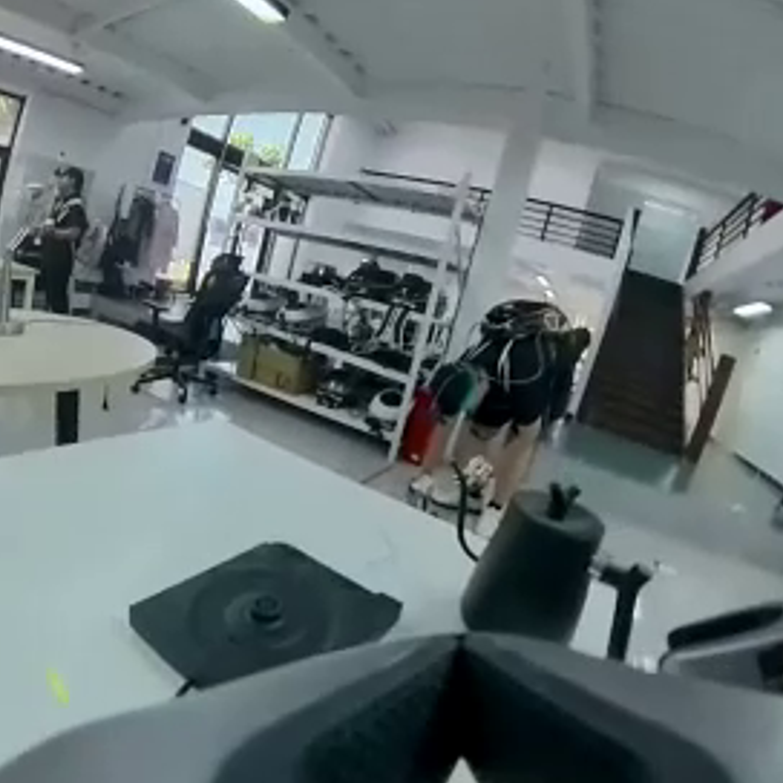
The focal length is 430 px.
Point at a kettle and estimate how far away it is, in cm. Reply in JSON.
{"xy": [528, 565], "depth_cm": 40.3}
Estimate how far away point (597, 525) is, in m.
0.43
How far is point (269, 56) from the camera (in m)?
2.85
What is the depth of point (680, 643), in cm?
27.4
